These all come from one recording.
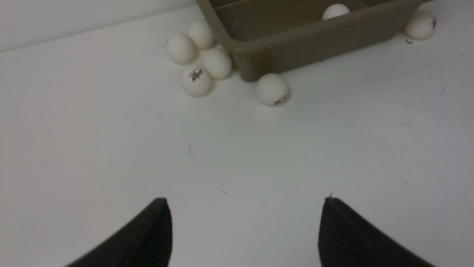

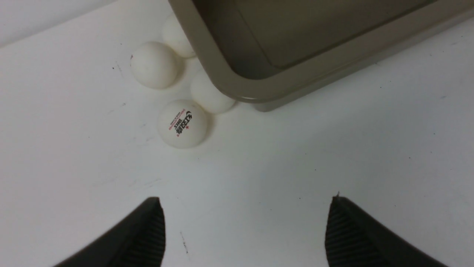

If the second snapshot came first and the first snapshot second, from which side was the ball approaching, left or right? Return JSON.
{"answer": "left"}

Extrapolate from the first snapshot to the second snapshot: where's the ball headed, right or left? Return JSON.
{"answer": "left"}

